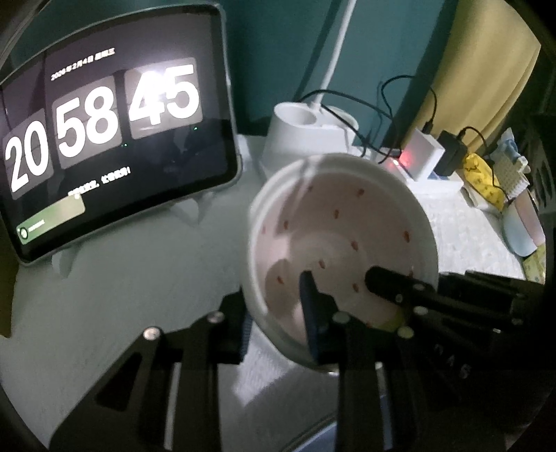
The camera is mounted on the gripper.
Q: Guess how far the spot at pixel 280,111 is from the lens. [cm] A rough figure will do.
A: 18
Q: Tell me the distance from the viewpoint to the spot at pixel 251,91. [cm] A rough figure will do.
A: 21
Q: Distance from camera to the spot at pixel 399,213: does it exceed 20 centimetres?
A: No
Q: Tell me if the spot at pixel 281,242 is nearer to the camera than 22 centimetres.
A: Yes
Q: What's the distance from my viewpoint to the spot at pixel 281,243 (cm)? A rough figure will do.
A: 14
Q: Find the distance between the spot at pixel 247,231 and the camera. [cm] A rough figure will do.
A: 10
